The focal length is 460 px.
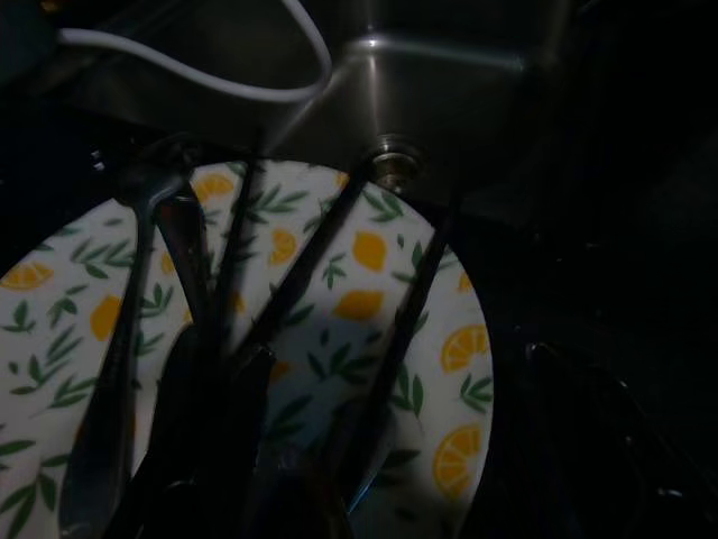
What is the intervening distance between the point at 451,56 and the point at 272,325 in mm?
577

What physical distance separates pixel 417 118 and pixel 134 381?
1.689 feet

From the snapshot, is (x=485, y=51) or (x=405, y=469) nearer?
(x=405, y=469)

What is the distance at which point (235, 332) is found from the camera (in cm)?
15.7

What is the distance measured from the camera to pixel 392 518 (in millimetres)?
117

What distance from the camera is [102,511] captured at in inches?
4.89

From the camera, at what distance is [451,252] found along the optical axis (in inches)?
6.54

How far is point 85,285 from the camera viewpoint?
17.7 cm

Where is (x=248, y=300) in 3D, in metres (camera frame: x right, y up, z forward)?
(-0.041, -0.012, 0.164)

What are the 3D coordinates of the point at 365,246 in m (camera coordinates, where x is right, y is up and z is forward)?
(0.001, 0.008, 0.175)

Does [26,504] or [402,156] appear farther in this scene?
[402,156]

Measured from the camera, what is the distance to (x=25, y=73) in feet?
1.00

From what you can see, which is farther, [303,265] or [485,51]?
[485,51]

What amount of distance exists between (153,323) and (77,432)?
0.04 metres

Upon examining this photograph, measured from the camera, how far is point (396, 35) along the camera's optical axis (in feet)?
2.10

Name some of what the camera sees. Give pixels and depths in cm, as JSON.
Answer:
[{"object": "plate", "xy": [370, 292], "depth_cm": 16.2}]

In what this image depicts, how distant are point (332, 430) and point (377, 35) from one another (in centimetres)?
63.8

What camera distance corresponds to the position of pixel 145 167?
0.21 m
